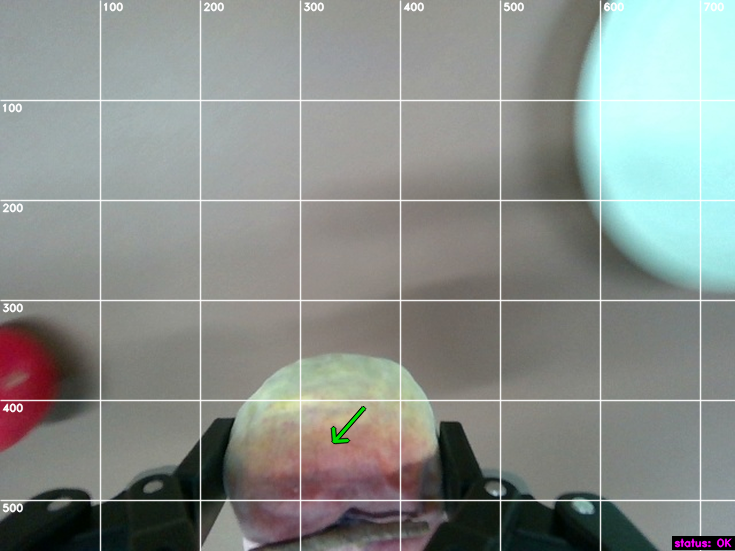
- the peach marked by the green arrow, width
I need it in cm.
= 5
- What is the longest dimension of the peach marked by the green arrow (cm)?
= 6
